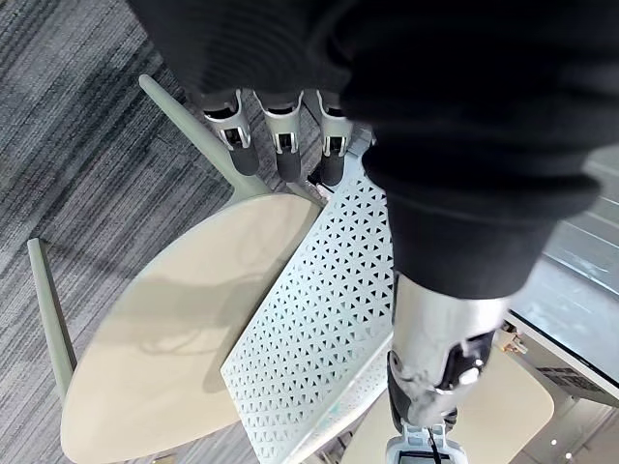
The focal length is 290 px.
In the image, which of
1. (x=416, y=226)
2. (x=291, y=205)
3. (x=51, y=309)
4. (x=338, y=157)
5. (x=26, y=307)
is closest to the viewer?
(x=416, y=226)

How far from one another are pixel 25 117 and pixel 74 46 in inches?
5.30

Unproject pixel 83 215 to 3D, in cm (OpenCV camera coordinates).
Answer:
(-46.0, -5.2, 57.4)

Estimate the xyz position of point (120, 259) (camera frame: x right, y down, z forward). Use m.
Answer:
(-0.448, 0.041, 0.664)

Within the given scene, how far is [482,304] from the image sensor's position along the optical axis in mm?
76

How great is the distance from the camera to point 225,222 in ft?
0.774

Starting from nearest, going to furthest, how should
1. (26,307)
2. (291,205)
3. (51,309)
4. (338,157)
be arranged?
1. (338,157)
2. (291,205)
3. (51,309)
4. (26,307)

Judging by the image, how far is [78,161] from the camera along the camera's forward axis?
52.5 cm

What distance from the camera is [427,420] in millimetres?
118

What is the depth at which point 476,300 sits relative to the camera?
0.075 meters

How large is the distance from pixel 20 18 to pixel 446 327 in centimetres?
64.5

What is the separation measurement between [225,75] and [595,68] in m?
0.064

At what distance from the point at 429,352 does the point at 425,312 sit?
0.69 inches

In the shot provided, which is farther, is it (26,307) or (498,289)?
(26,307)

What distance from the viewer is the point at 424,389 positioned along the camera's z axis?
0.337ft

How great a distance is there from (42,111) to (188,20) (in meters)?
0.610

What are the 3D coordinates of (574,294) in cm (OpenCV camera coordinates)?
(44.2, 9.1, 50.3)

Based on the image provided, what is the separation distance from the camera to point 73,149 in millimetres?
512

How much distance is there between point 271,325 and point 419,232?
0.894ft

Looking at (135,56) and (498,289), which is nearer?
(498,289)

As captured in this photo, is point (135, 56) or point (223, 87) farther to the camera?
point (135, 56)

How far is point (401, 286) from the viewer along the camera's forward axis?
8.5 cm

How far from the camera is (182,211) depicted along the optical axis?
69.3 cm
